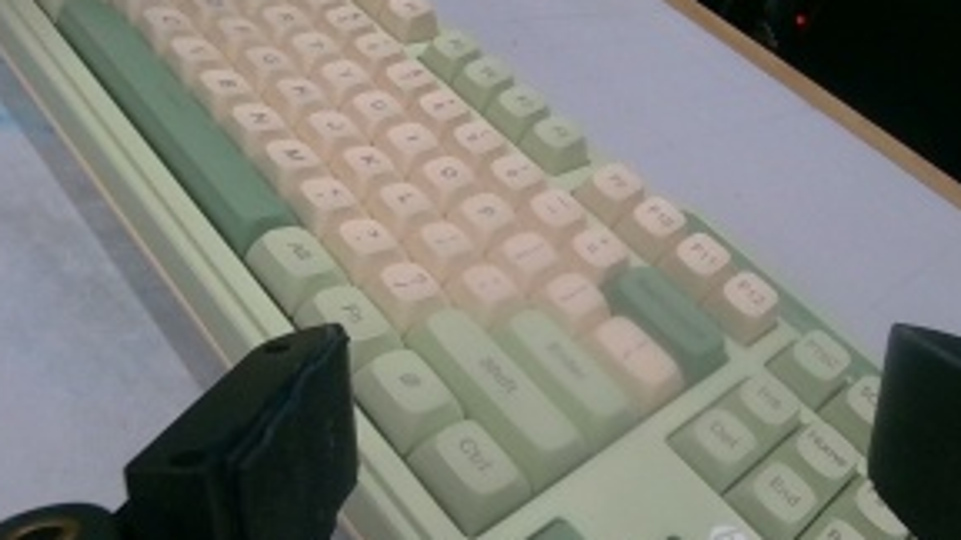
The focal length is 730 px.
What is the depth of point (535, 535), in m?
0.153
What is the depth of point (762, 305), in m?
0.210
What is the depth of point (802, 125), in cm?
41.8
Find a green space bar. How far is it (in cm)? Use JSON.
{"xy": [241, 205], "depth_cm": 18.5}
